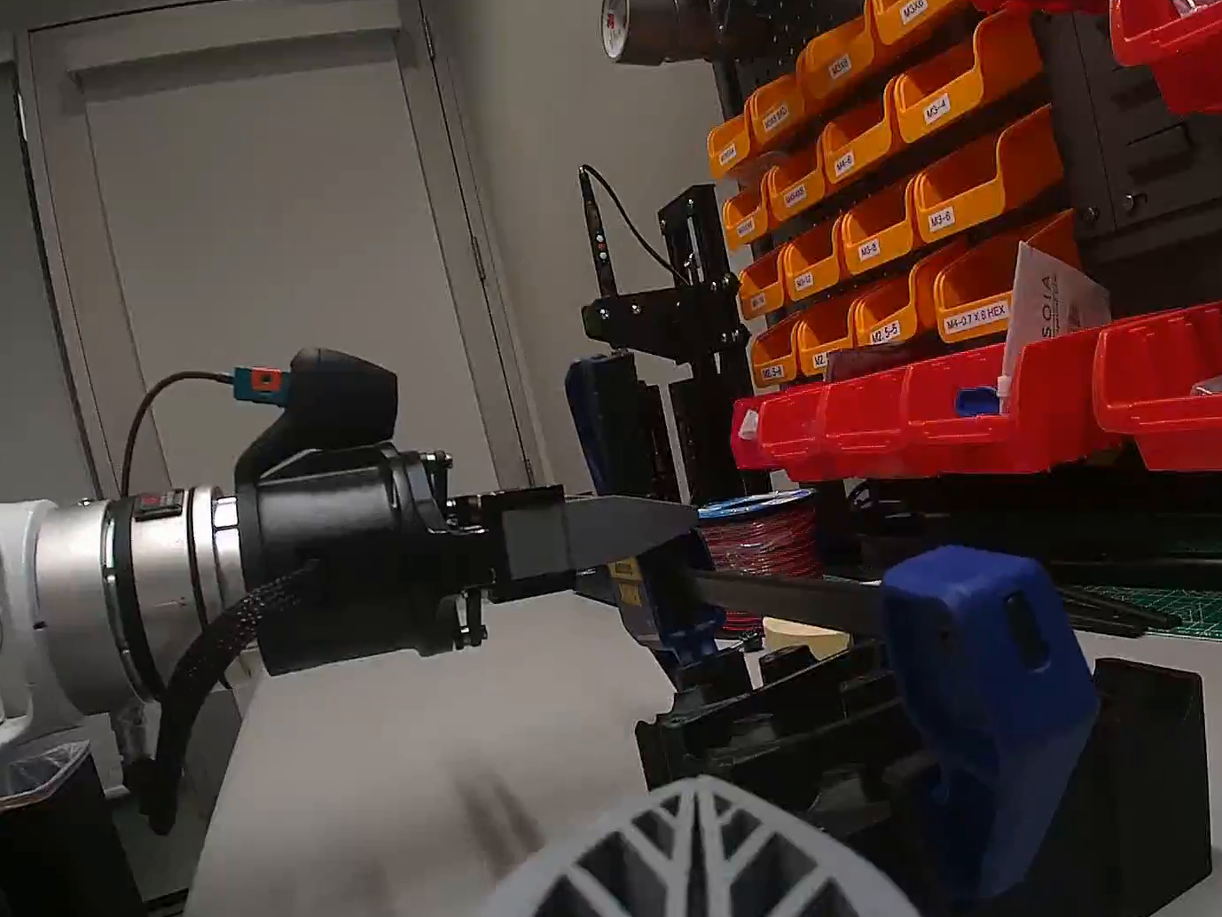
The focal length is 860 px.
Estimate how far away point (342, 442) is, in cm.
31.7
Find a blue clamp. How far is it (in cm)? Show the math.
Location: (996, 681)
Endpoints: (919, 731), (1097, 698)
Size in the image = sqrt((1097 - 919)**2 + (731 - 698)**2) = 181 px
Real size ~ 3.2 cm
Distance = focal length * real size / size in the image = 860 * 3.2 / 181 = 15.2 cm
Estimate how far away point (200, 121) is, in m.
2.082
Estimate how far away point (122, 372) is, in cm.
205.0
